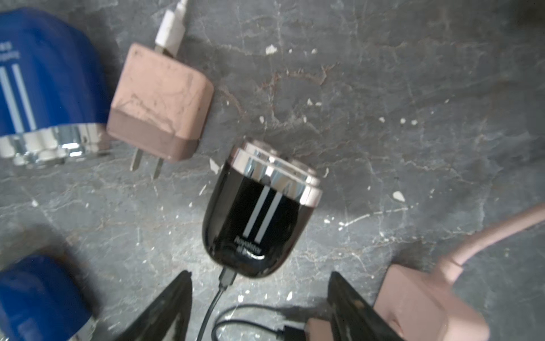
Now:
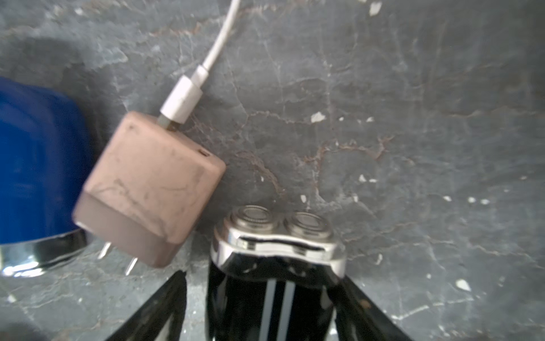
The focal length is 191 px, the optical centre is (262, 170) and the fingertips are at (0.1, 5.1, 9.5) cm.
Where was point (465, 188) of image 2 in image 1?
[397, 110]
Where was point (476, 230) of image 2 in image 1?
[408, 147]
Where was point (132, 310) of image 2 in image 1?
[128, 214]
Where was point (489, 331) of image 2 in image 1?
[422, 237]
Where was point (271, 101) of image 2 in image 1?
[233, 36]
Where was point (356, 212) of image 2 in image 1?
[305, 131]
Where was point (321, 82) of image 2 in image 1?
[273, 19]
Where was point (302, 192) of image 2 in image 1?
[261, 114]
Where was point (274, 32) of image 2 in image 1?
out of view
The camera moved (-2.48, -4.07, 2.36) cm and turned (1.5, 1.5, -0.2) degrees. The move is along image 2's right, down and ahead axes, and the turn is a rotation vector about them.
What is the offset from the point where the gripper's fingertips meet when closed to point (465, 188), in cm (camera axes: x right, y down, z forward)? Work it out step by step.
In image 1: (397, 110)
Lens distortion: small
Corrected for the turn = (397, 110) rotated by (-1.5, -1.5, 0.2) degrees = (389, 117)
Shift in x = 389 - 465 = -76 px
Pixels from centre = 389 - 262 = 127 px
Depth = (focal length * move right - pixels from centre * move ahead) / shift = (191 * (-2.48) - 127 * 2.36) / (-76) = (-473.68 - 299.72) / (-76) = -773.4 / (-76) = 10.2 cm
Right of the camera = (x - centre x) * depth / focal length = (465 - 262) * 10.2 / 191 = 10.8 cm
Down from the camera = (y - centre y) * depth / focal length = (188 - 170) * 10.2 / 191 = 1.0 cm
From the fingertips = (right, down, depth) - fingertips = (10.8, 1.0, 10.2) - (0.1, 5.1, 9.5) = (10.7, -4.1, 0.7) cm
Between the fingers? no
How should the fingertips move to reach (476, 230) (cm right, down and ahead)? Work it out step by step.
In image 1: (408, 147)
Lens distortion: small
Corrected for the turn = (408, 147) rotated by (-1.5, -1.5, 0.2) degrees = (400, 153)
Shift in y = 153 - 230 = -77 px
Pixels from centre = 153 - 170 = -17 px
Depth = (focal length * move down - pixels from centre * move ahead) / shift = (191 * (-4.07) - (-17) * 2.36) / (-77) = (-777.37 - (-40.12)) / (-77) = -737.25 / (-77) = 9.6 cm
Right of the camera ≈ 10.8 cm
Down from the camera ≈ 2.8 cm
From the fingertips = (right, down, depth) - fingertips = (10.8, 2.8, 9.6) - (0.1, 5.1, 9.5) = (10.7, -2.3, 0.1) cm
Between the fingers? no
